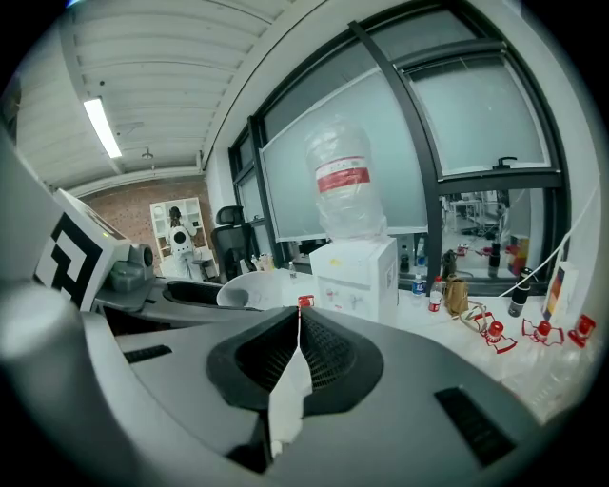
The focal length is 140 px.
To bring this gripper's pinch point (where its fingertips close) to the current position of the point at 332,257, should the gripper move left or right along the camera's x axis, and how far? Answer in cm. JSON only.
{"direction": "right", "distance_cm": 11.4}

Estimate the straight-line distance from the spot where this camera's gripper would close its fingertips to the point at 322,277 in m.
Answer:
0.510

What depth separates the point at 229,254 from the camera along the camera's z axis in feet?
4.335

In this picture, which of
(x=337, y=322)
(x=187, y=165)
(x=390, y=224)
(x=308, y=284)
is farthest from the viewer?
(x=187, y=165)

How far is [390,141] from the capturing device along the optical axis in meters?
0.746

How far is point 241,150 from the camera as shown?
222.3cm

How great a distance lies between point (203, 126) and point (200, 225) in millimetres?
1942

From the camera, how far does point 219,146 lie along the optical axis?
2.155 meters

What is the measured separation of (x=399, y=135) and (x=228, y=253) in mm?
1677

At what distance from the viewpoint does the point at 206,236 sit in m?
2.821

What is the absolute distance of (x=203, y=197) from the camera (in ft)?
9.230

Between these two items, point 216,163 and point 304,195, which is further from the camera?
point 216,163

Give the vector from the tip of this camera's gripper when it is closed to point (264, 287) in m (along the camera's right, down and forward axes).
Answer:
(-0.041, 0.005, 0.061)

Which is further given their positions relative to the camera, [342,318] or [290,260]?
[290,260]

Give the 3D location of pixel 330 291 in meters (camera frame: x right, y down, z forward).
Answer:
(0.114, 0.218, 0.582)

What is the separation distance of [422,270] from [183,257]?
3.149 meters

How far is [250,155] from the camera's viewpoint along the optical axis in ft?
6.608

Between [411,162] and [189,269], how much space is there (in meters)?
3.129

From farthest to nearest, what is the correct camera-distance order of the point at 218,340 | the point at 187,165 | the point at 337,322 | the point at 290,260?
1. the point at 187,165
2. the point at 290,260
3. the point at 337,322
4. the point at 218,340

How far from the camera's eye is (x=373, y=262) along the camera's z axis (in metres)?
0.416

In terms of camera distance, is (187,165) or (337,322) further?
(187,165)

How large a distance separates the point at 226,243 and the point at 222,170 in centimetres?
175.6

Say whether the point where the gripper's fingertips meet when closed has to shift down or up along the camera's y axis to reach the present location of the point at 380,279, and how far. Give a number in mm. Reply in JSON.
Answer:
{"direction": "down", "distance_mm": 74}

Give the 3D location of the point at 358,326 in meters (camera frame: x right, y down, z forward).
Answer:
(0.031, 0.050, 0.072)

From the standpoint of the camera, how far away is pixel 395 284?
0.587 metres

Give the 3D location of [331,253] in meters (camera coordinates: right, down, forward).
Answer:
(0.104, 0.051, 0.530)

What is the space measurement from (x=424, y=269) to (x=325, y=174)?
3.607 feet
